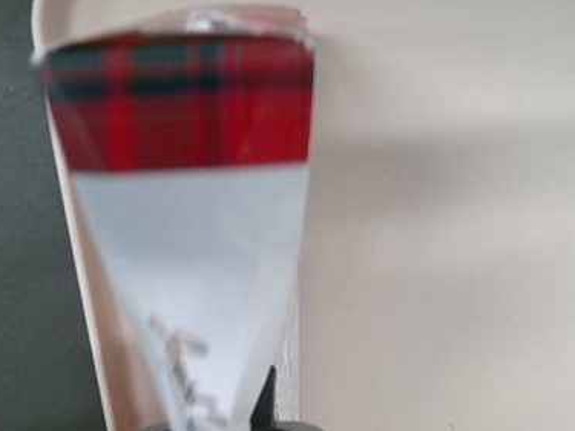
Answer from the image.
Which is more close to camera, point (x=144, y=227) or point (x=497, y=227)? point (x=144, y=227)
Which is more close to camera, point (x=328, y=313) or point (x=6, y=154)? point (x=6, y=154)
Which is more close to camera, point (x=292, y=155) or point (x=437, y=109)? point (x=292, y=155)
Taking 40 cm as the threshold, is point (x=9, y=16) beyond it from the camera? nope
